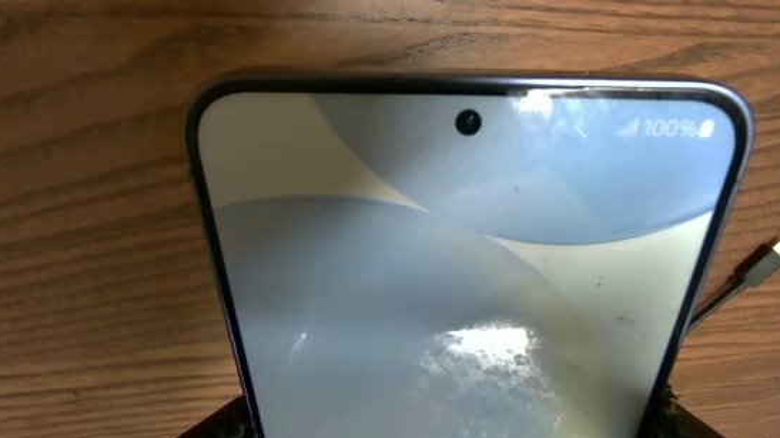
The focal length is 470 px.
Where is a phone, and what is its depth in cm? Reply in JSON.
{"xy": [462, 223], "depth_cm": 6.9}
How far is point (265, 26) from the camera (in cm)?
14.1
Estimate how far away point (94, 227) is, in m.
0.16
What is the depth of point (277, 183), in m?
0.07
